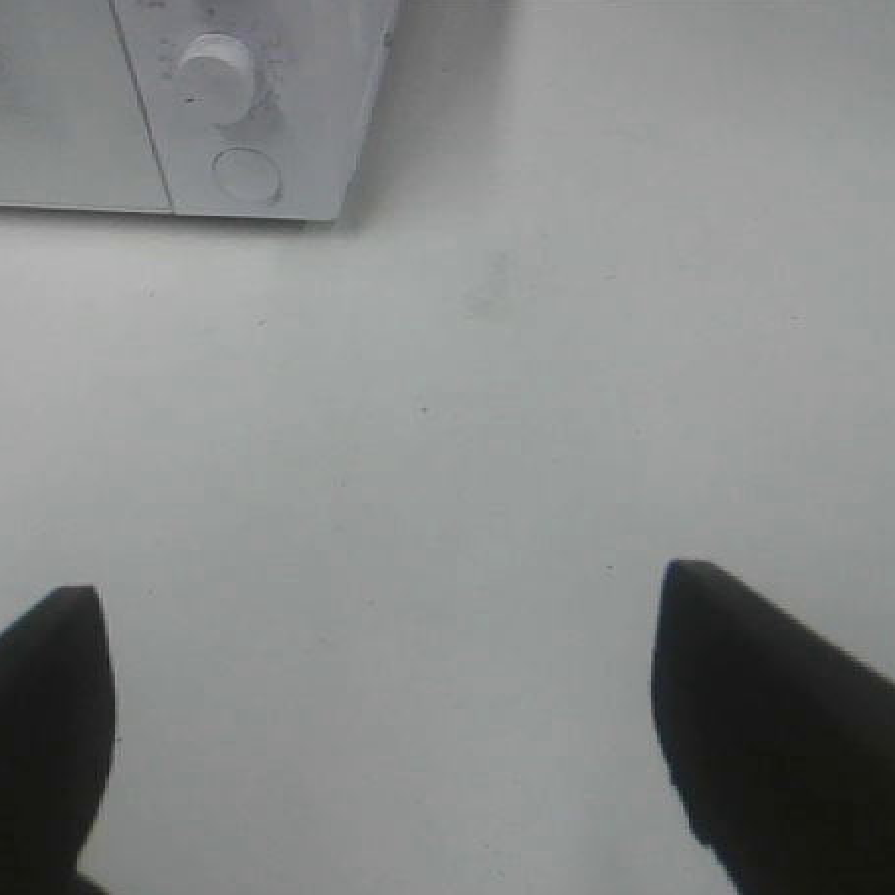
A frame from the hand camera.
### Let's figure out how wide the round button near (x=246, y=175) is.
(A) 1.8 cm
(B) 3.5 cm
(B) 3.5 cm

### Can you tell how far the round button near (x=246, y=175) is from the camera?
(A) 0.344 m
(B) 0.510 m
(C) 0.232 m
(B) 0.510 m

